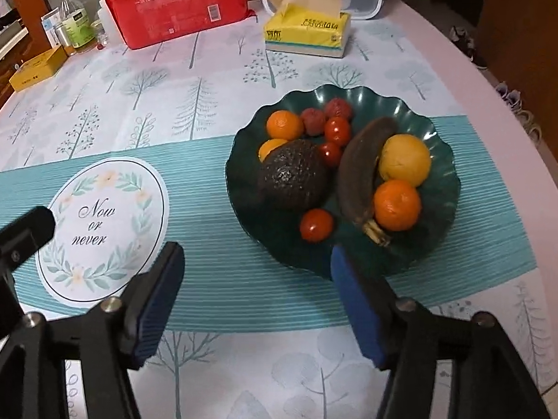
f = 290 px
Q: Would cropping away the right half of this picture keep the part of the yellow tissue box at pixel <43, 65> in view?
A: yes
Q: Once the photo is flipped left to right, which side of the frame holds the yellow tissue box at pixel <43, 65>, left or right?
A: right
